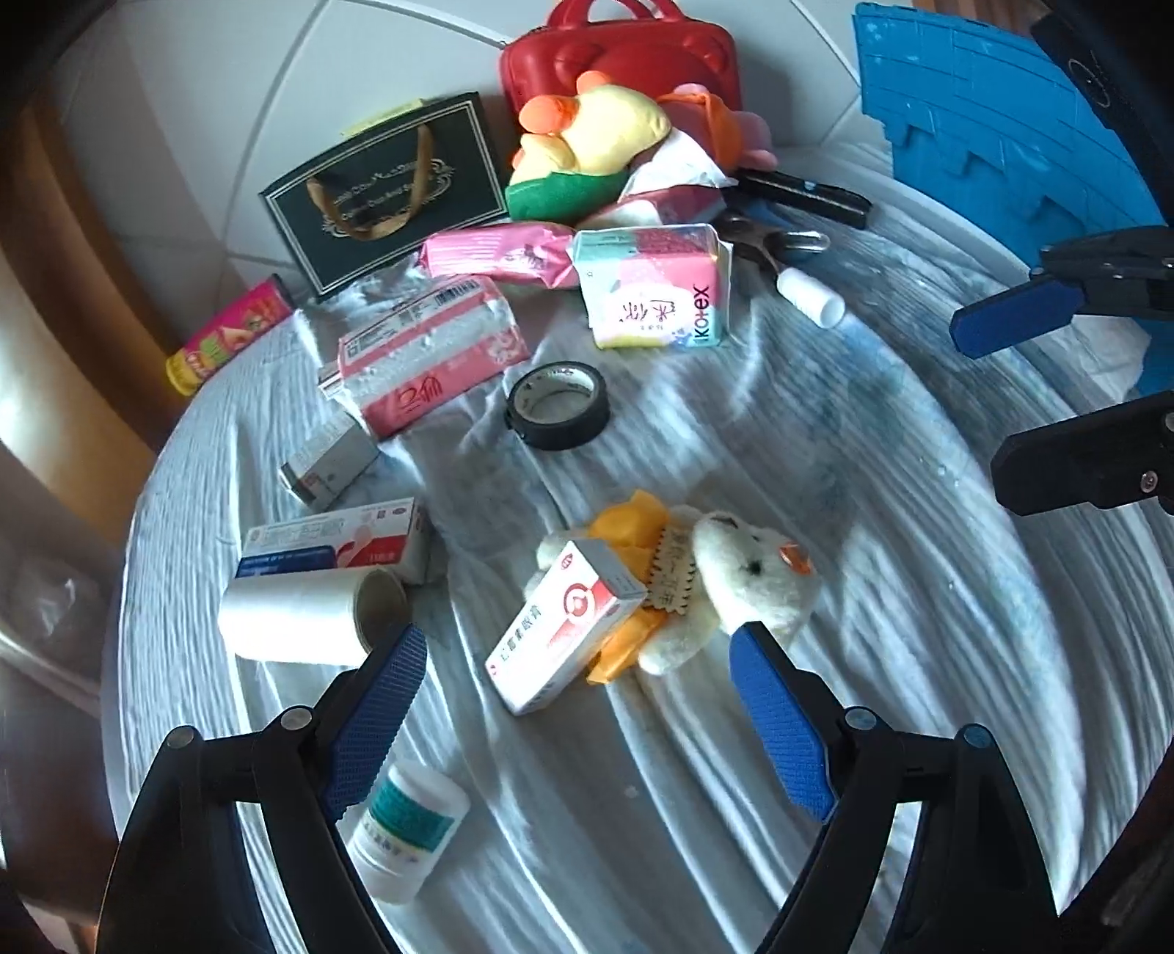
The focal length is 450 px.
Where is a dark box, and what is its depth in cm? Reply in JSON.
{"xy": [365, 173], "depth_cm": 36.5}
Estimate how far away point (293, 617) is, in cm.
16.5
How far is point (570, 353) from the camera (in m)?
0.282
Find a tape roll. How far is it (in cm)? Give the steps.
Position in the image: (552, 419)
Opposite edges: (506, 414), (608, 399)
Size in pixels = √((608 - 506)² + (414 - 399)²) = 103 px
True size ≈ 5.5 cm
Depth = focal length × true size / size in pixels = 450 × 5.5 / 103 = 24.0 cm
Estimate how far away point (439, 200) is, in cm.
42.3
